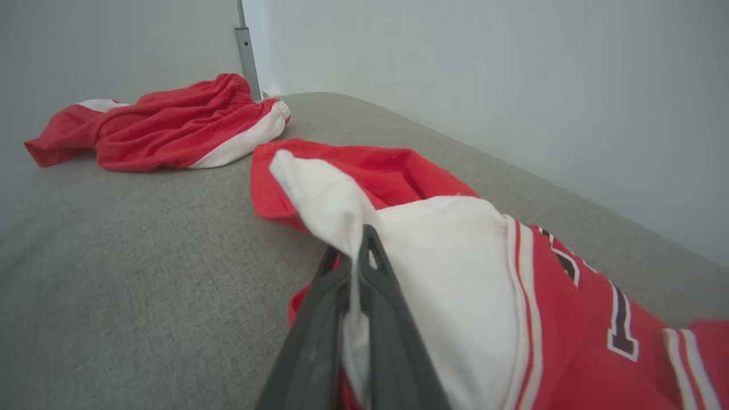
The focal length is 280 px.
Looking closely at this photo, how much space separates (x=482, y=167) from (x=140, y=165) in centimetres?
31.8

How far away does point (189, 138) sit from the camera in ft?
0.835

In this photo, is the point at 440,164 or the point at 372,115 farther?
the point at 372,115

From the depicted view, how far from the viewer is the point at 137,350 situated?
13.2cm

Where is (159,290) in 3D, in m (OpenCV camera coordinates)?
(-0.116, 0.048, 0.156)

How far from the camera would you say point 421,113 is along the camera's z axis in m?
0.540

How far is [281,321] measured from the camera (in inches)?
5.53

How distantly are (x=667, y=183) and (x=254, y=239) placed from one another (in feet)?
1.453

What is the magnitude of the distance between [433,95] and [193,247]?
1.519 feet

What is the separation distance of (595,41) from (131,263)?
1.623ft

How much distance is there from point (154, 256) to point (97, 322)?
44mm

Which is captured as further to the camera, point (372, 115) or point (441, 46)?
point (441, 46)

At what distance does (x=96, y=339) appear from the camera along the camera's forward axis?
138 mm

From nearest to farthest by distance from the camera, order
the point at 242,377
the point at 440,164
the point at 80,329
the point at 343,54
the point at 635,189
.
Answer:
the point at 242,377, the point at 80,329, the point at 440,164, the point at 635,189, the point at 343,54

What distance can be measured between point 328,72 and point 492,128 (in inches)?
17.77

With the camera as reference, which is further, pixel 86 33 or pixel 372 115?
pixel 86 33

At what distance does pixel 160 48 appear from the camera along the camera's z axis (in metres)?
0.752

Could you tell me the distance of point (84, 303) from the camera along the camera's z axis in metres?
0.154

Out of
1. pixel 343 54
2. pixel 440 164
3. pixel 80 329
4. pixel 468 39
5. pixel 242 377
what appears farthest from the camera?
pixel 343 54

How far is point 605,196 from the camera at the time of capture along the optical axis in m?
0.361

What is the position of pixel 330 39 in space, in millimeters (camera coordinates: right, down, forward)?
(-78, -393, 657)

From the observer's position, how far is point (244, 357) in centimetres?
12.8

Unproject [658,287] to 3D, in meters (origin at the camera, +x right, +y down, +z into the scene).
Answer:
(0.190, 0.053, 0.172)
